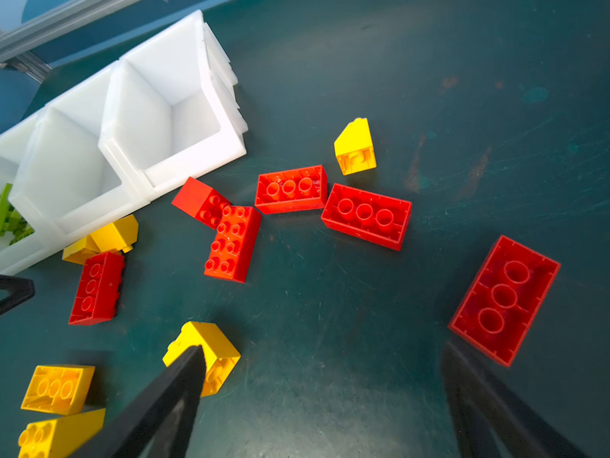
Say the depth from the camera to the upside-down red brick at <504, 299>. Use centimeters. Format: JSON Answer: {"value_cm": 15.5}
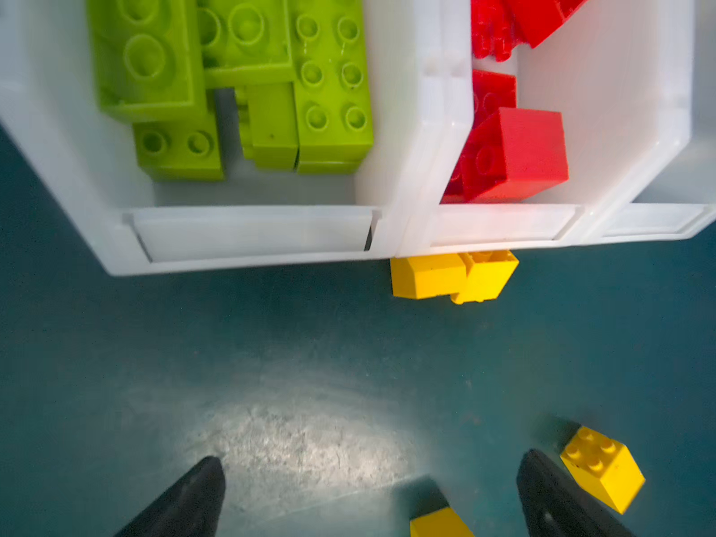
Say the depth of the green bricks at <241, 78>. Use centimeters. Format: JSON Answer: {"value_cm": 12.3}
